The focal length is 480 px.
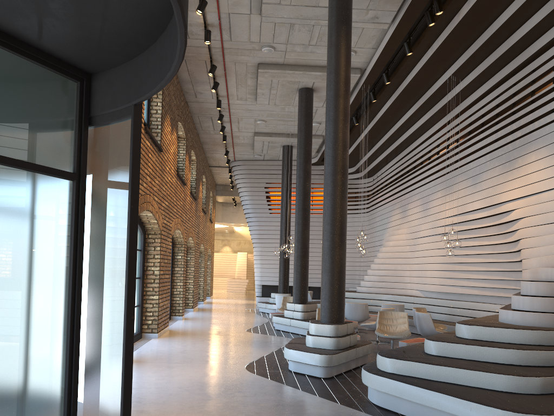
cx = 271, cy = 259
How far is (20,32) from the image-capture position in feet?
8.55

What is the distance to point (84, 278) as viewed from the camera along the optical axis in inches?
125

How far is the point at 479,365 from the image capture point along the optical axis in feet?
16.3

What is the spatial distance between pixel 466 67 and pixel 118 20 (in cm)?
874

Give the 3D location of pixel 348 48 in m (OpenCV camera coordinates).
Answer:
(1.19, -3.24, 7.33)

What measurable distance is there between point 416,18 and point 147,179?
5494 millimetres

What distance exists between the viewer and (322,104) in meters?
12.9

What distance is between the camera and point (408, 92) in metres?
11.2

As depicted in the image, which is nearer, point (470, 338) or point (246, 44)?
point (470, 338)

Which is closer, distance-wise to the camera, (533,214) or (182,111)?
(533,214)

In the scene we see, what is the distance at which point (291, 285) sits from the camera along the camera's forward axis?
20140 millimetres

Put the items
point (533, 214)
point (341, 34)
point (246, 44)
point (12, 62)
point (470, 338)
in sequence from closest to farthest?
1. point (12, 62)
2. point (470, 338)
3. point (341, 34)
4. point (533, 214)
5. point (246, 44)

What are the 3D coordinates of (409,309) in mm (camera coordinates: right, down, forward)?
(3742, 1338, 12951)

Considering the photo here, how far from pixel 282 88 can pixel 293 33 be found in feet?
7.95

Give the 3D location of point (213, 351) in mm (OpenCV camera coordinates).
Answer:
(-1046, 1650, 8601)

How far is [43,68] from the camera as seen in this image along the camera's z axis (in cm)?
287

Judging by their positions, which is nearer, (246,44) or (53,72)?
(53,72)

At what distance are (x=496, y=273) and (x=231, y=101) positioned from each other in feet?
26.6

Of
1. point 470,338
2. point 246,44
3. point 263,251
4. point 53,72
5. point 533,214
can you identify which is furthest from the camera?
point 263,251

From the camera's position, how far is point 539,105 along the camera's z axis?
7.88m

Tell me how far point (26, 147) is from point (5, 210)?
40cm

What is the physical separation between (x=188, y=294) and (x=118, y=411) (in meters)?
13.8

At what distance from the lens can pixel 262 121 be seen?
14755 millimetres
